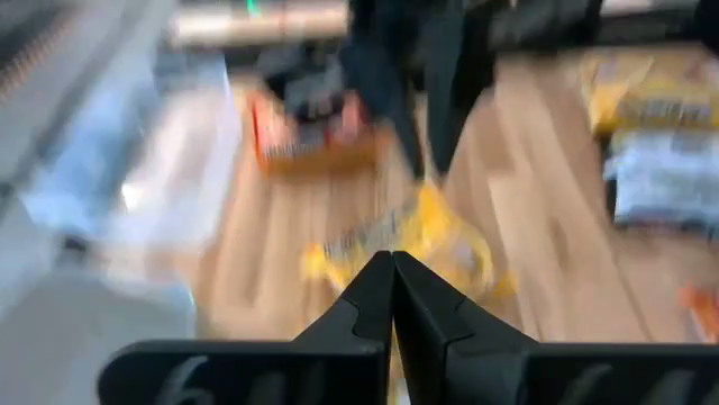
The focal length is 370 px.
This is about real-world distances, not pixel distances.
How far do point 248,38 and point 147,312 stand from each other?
405 mm

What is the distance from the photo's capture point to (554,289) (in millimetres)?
305

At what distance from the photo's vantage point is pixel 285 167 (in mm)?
384

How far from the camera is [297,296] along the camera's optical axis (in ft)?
1.05

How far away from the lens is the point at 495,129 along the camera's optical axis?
41.6 cm

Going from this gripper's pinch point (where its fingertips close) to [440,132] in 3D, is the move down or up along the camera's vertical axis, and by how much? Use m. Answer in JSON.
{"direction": "up", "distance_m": 0.051}

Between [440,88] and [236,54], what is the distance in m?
0.45

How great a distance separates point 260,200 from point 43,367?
225 mm

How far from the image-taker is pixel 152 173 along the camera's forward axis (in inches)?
16.41

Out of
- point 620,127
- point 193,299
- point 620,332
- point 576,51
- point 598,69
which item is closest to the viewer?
point 620,332

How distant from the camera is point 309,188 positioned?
388 mm

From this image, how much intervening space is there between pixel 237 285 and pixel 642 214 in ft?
1.21

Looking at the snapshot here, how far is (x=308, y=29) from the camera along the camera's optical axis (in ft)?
1.77

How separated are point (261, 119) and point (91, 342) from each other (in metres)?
0.26

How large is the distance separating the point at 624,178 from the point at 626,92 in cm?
11.4

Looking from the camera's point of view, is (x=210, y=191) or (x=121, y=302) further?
(x=210, y=191)

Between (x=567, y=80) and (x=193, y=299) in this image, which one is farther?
(x=567, y=80)

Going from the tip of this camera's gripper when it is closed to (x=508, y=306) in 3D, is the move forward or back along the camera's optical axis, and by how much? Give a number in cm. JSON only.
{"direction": "forward", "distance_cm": 19.1}

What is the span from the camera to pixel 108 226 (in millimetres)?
379

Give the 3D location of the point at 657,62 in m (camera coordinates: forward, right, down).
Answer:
(0.410, 0.337, -0.163)

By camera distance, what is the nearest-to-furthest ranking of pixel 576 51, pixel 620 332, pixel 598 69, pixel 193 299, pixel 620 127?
pixel 620 332
pixel 193 299
pixel 620 127
pixel 598 69
pixel 576 51

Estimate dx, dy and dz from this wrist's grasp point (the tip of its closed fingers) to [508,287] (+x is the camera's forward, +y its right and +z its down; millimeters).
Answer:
(200, 115, 51)

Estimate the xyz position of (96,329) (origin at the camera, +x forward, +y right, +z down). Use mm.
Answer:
(313, -232, 107)

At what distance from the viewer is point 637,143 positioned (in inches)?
13.50

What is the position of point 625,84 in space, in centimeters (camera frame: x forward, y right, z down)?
(39.3, 28.7, -13.2)

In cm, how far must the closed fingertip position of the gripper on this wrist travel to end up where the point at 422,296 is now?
3.4
